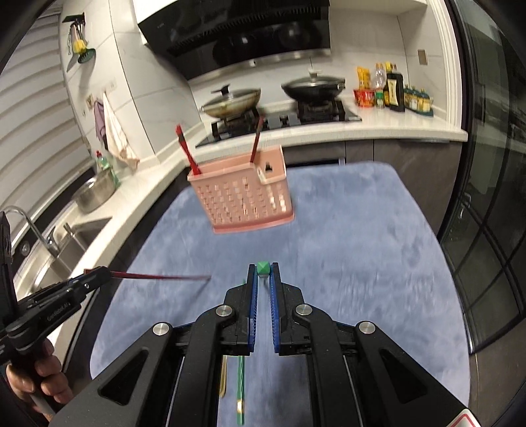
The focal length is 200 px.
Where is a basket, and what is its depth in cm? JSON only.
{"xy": [242, 194], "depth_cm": 38.6}
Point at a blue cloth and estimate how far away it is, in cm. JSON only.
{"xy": [360, 249], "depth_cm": 32.8}
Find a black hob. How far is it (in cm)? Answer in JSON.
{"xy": [331, 111], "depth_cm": 82.7}
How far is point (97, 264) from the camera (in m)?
0.389
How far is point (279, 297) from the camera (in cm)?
8.8
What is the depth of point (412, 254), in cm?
28.6
